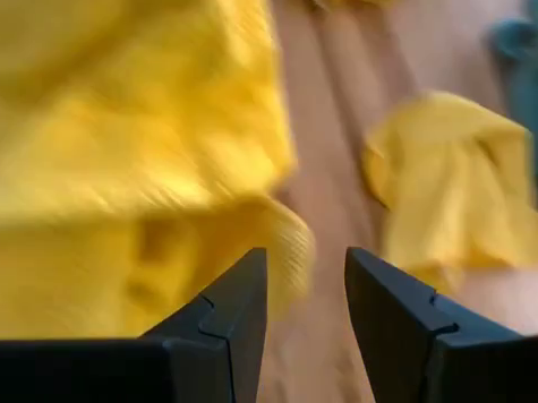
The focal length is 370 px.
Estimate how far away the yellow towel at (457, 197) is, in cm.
28.8
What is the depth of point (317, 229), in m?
0.26
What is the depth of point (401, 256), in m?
0.24
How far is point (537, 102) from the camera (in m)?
0.33
